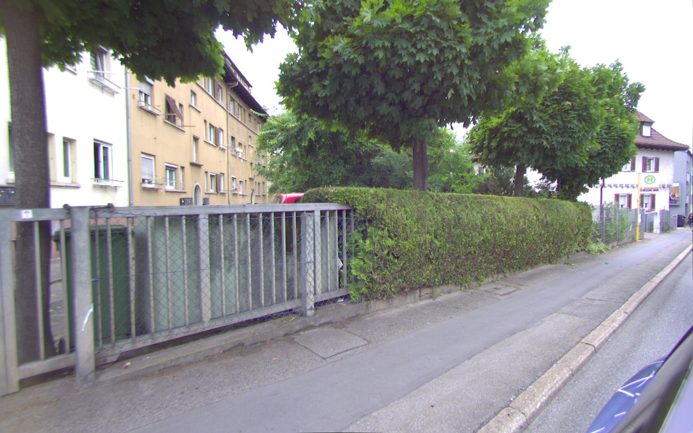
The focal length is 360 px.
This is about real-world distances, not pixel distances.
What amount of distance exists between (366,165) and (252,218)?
1083cm

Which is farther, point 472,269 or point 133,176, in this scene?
point 133,176

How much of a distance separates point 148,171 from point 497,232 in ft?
43.6

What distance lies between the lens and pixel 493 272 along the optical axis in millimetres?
6941

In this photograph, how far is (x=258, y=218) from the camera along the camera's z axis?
366 centimetres

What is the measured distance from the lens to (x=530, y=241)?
7.63 metres

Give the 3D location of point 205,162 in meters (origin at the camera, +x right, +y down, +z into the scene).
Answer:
(-8.07, -2.87, 21.29)

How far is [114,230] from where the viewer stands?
296 cm

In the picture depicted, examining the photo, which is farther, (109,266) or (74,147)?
(74,147)

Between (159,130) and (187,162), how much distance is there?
331cm

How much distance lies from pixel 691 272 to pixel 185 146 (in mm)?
19564

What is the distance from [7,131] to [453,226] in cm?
958

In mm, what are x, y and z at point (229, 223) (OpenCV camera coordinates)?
(-1112, 106, 3535)

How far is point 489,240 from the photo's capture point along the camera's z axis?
643 cm

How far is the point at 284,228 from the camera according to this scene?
12.8 feet

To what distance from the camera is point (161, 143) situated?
608 inches

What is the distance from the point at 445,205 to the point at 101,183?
33.5ft

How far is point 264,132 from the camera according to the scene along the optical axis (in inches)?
507

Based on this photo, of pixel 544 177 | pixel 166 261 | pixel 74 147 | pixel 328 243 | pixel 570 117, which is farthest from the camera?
pixel 544 177

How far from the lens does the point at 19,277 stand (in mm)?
2541

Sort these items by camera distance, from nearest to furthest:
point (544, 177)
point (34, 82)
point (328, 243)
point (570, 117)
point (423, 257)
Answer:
point (34, 82)
point (328, 243)
point (423, 257)
point (570, 117)
point (544, 177)

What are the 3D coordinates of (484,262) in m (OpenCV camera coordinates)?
(2.57, 0.88, 6.47)
